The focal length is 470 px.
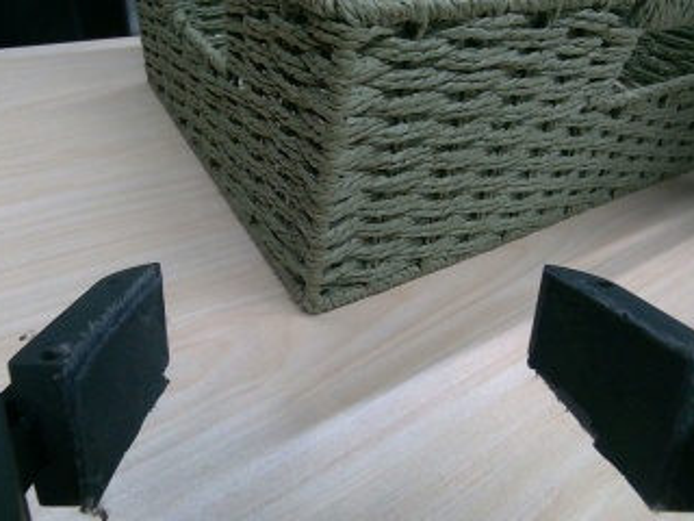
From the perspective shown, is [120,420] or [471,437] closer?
[120,420]

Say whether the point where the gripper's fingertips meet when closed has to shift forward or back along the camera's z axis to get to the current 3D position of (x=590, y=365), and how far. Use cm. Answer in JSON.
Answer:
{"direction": "back", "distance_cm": 2.7}

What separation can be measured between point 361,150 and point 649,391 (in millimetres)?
114

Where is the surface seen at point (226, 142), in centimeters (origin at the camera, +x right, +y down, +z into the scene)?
(-6.2, -6.0, 23.5)

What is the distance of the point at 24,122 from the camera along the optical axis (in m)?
0.288

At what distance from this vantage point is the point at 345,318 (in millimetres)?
208

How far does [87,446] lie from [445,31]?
0.502ft

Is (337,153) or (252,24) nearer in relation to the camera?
(337,153)

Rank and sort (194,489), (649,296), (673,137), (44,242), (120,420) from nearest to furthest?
(120,420)
(194,489)
(44,242)
(649,296)
(673,137)

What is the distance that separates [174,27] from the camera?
0.263 meters

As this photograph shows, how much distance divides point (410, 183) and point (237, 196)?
3.81 inches

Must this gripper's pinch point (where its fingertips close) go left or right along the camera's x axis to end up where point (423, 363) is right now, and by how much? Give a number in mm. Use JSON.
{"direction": "right", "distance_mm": 31}

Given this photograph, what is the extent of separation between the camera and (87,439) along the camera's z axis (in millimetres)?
65

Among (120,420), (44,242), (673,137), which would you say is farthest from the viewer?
(673,137)

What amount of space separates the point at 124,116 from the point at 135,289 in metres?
0.274

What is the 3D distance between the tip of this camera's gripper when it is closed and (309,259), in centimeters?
7.6

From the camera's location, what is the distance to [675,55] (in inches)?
12.50

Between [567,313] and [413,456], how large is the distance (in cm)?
9.8

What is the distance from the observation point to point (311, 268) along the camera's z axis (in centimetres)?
18.9

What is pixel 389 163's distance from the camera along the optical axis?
176 millimetres

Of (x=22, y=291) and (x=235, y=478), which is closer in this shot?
(x=235, y=478)

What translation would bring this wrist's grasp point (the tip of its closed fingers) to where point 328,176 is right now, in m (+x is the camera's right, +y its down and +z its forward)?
(-0.007, -0.036, 0.051)

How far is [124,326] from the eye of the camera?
7.6 cm

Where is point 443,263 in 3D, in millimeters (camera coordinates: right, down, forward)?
(47, 2, 237)

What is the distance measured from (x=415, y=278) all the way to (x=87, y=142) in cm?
21.9

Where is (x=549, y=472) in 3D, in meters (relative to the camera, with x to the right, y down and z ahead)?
(0.071, 0.074, 0.171)

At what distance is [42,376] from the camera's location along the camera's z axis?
2.37 inches
